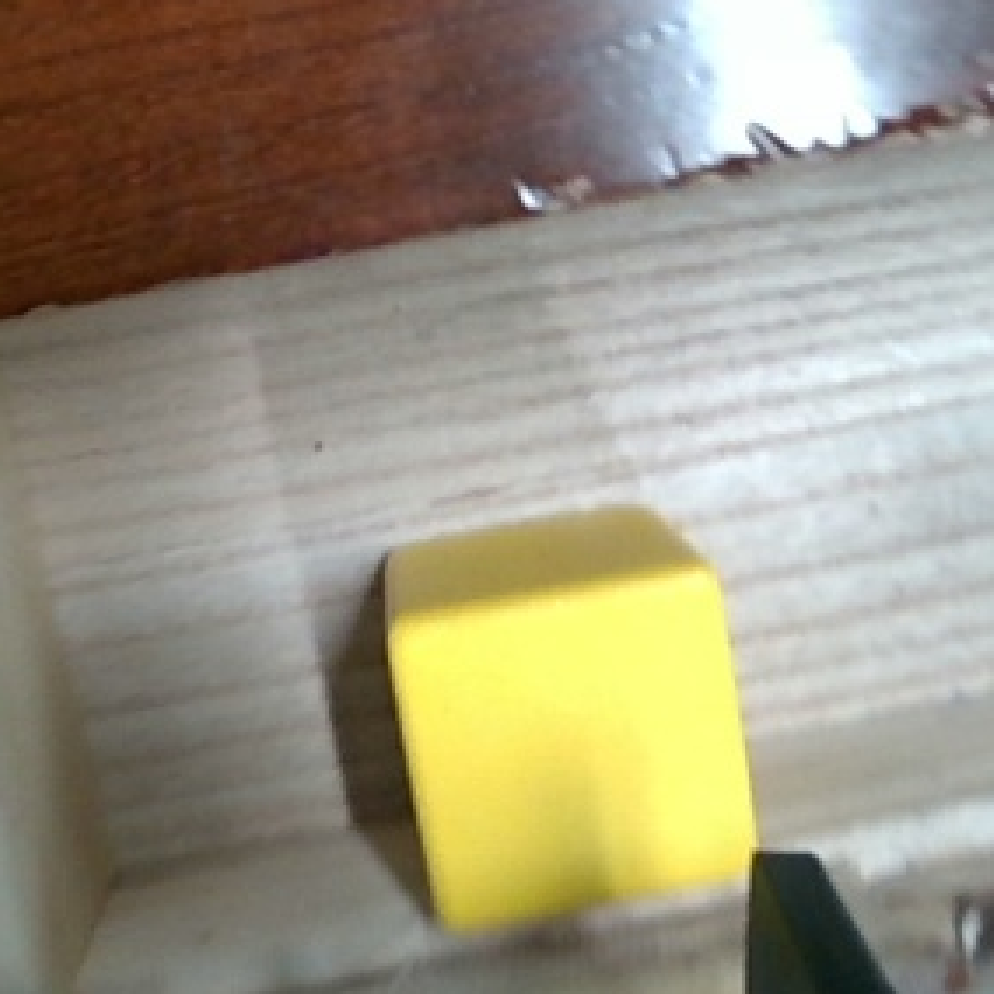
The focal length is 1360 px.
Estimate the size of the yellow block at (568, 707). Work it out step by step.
Real size ≈ 6.2 cm
Edge pixels: (538, 524), (601, 901)
Apparent size = √((601 - 538)² + (901 - 524)²) = 382 px
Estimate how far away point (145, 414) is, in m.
0.240
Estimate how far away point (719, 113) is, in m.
0.153
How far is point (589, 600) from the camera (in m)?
0.199
